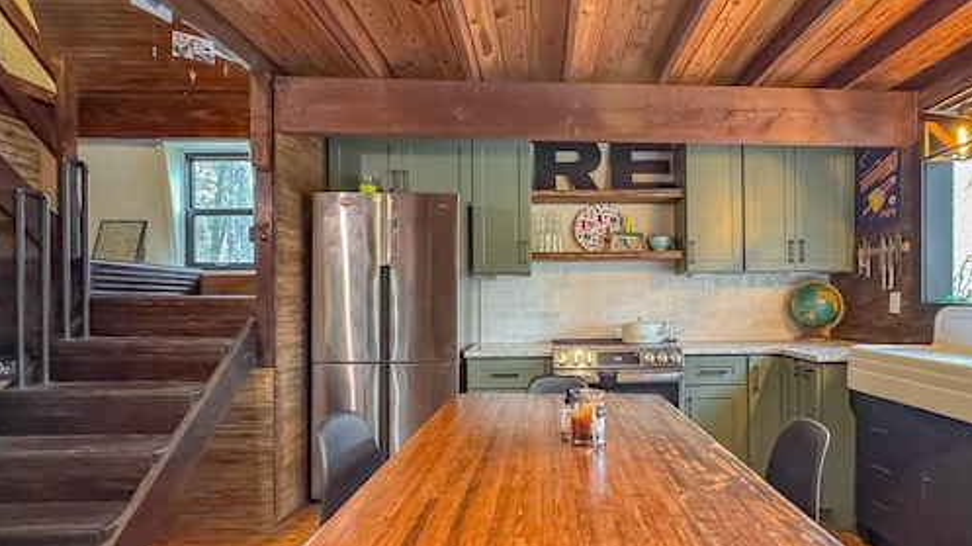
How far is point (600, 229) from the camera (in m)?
4.27
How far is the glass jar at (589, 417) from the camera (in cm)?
174.9
